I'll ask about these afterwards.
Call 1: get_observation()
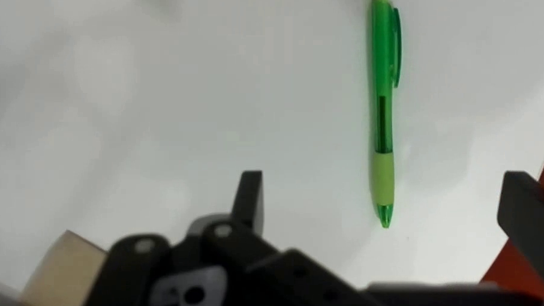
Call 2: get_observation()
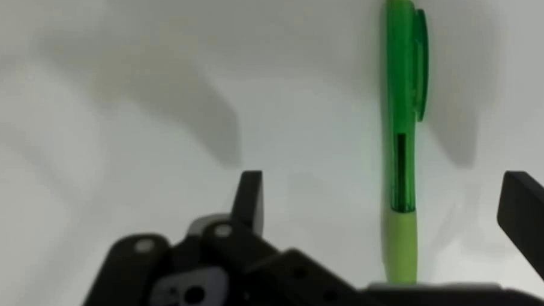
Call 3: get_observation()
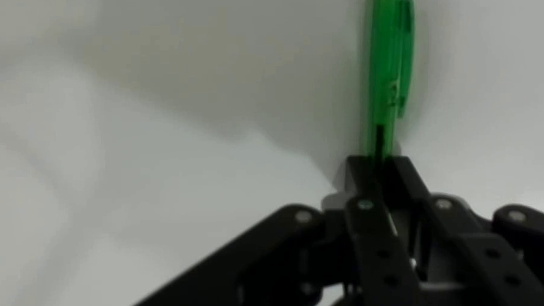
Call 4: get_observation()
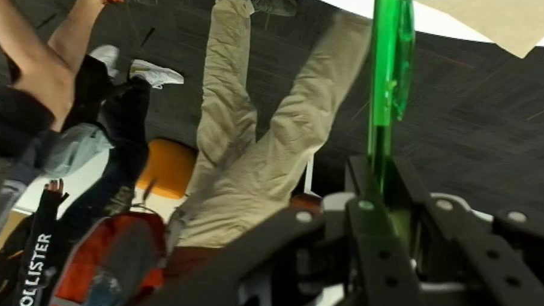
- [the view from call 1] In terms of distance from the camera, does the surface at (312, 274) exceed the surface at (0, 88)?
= no
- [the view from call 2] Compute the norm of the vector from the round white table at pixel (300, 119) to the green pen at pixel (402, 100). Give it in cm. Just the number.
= 4.0
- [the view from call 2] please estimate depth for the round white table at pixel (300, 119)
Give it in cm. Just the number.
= 17.2
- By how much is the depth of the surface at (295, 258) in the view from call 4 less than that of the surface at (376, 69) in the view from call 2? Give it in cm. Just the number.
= 5.0
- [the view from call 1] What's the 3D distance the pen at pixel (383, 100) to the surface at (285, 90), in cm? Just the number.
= 5.4
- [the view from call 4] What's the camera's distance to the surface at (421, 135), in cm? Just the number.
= 257.2
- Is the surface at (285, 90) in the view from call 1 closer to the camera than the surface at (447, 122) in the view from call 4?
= yes
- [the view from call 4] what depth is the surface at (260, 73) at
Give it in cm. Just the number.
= 237.3
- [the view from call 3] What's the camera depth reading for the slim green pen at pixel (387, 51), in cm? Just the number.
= 14.8
